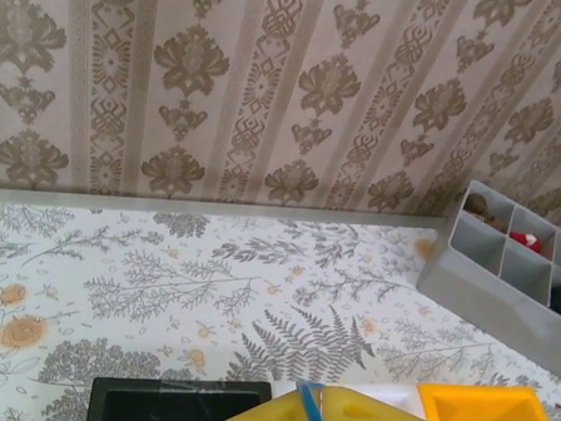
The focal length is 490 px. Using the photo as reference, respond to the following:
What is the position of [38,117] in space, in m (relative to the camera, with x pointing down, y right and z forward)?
(-0.088, -0.230, 0.480)

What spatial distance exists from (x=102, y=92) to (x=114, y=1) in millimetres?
88

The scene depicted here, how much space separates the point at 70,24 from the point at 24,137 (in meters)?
0.132

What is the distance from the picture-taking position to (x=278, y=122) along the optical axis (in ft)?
1.754

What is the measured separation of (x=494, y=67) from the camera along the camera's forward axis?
53.4 centimetres

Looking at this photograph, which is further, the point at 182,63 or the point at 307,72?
the point at 307,72

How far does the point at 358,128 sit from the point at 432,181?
155mm

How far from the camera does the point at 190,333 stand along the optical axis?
44.5 cm

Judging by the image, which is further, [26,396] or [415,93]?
[415,93]

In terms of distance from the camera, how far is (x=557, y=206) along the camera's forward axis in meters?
0.748

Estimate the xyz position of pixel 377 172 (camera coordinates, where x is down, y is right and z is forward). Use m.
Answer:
(-0.048, 0.124, 0.617)

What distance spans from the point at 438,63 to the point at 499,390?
0.333 m

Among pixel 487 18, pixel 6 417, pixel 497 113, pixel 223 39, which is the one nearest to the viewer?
pixel 6 417

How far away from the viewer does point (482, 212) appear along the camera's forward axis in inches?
24.67

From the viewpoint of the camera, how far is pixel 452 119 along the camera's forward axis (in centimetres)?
57.7

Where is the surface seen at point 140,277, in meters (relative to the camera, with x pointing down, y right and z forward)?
(0.065, -0.134, 0.474)

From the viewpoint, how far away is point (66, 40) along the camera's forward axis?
43.4 centimetres

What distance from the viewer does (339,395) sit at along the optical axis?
0.277 feet

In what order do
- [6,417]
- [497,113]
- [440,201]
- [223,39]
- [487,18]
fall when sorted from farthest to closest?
[440,201], [497,113], [487,18], [223,39], [6,417]

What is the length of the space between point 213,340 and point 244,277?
82 mm

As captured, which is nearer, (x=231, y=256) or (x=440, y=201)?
(x=231, y=256)

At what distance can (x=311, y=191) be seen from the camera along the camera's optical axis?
619 millimetres

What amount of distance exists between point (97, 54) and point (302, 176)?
260 mm
